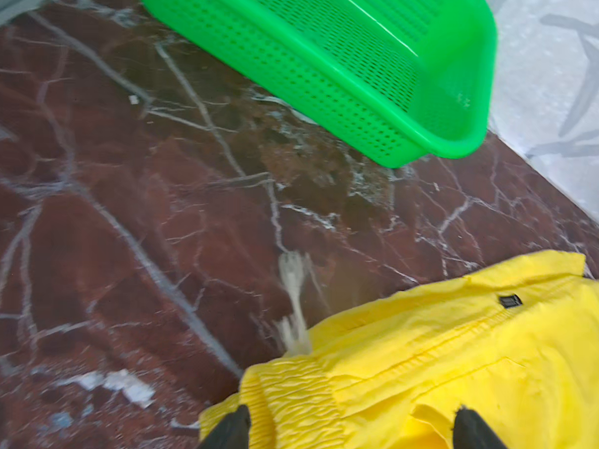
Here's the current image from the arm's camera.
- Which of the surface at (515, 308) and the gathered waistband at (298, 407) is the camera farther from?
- the surface at (515, 308)
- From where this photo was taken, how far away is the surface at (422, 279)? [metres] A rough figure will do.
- Around 0.34 metres.
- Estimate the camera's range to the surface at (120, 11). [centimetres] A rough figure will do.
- About 34 centimetres from the camera.
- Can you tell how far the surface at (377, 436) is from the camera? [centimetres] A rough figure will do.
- Depth: 22 centimetres.
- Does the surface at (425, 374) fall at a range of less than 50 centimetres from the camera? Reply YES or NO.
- YES
